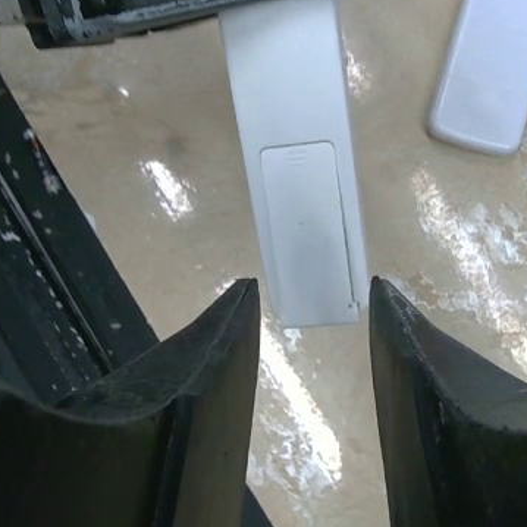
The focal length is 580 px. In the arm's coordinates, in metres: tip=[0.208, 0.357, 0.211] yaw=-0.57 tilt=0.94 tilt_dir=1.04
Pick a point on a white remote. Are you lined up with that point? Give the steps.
White remote: at (488, 87)
Going straight down, the gripper lands at: (320, 283)
Gap right in the picture ~ 0.090 m
Gap up in the picture ~ 0.105 m
Picture right, in the arm's axes = (cos(yaw), sin(yaw)) = (cos(-0.57), sin(-0.57)) = (0.842, -0.540)
Picture up, in the arm's axes = (-sin(yaw), cos(yaw)) = (0.540, 0.842)
Move = gap right * picture right + gap up * picture up = 0.090 * (0.842, -0.540) + 0.105 * (0.540, 0.842) = (0.132, 0.040) m
Goal = tip + move = (0.208, 0.357) + (0.132, 0.040) = (0.340, 0.397) m
Distance to move = sqrt(0.132**2 + 0.040**2) = 0.138 m
Lined up (within 0.02 m)? 0.138 >= 0.02, so no
